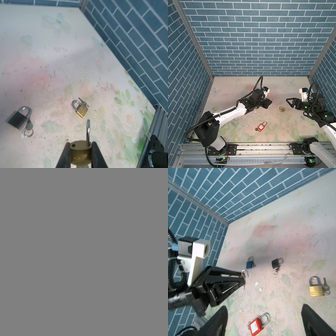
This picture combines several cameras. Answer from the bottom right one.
**Quick one: is the red padlock @ <256, 326> leftward of the tool tip? True or false?**
true

**How far should the hand move laterally to line up with the black padlock @ <276, 263>? (Unit: cm)**
6 cm right

**What's the image-vertical offset of the red padlock @ <256, 326> from the gripper's line in the wrist camera? (Unit: cm)**
28 cm down

**Align with the blue padlock @ <249, 263>: left or right?**
left

